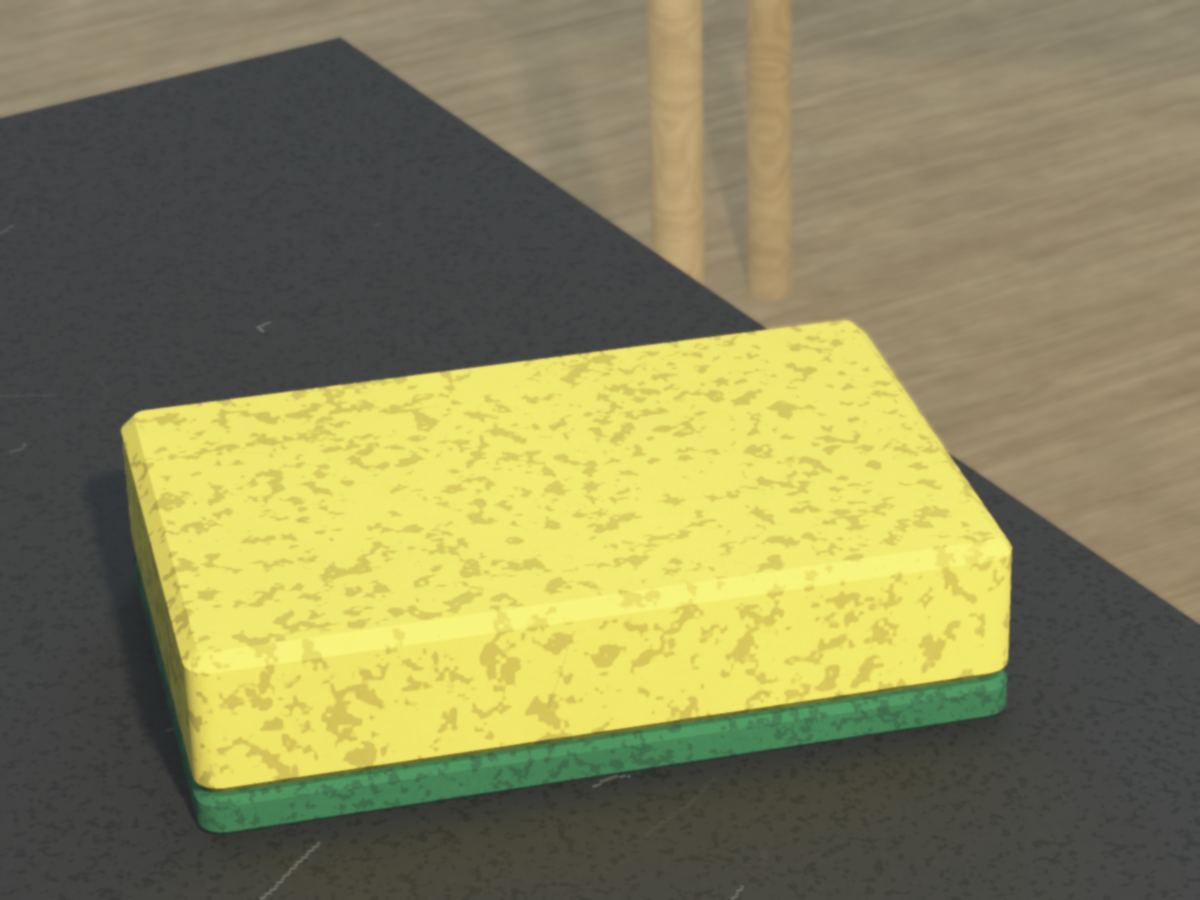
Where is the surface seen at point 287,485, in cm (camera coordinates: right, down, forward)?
(-4.4, 0.5, 51.0)

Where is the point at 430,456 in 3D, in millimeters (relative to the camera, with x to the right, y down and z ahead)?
(-24, 1, 516)

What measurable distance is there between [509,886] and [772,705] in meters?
0.047

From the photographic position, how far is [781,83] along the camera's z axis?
2261mm

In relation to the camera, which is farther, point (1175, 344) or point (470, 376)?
point (1175, 344)

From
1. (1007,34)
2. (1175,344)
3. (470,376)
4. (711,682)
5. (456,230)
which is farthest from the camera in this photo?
(1007,34)

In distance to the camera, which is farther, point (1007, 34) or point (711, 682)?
point (1007, 34)

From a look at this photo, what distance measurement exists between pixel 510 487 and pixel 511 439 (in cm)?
1.4

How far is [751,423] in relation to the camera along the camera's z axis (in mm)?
523

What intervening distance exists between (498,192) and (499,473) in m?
0.160

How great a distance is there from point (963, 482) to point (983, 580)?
0.020 meters

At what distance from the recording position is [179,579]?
48.8cm

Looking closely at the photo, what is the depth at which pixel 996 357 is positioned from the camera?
2.251 metres

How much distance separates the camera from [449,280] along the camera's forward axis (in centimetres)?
63.1

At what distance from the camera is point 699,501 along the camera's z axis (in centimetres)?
50.3

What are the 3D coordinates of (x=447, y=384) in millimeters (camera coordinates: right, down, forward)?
(-22, -10, 536)

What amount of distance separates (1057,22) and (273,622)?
2317 millimetres

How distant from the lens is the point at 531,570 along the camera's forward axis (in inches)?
19.19

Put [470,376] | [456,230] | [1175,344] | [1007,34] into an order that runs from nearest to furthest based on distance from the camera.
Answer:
1. [470,376]
2. [456,230]
3. [1175,344]
4. [1007,34]

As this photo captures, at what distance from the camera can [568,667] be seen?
19.00 inches

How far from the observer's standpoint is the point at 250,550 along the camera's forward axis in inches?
19.45

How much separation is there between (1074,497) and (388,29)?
2.833 ft

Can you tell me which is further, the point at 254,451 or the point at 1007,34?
the point at 1007,34
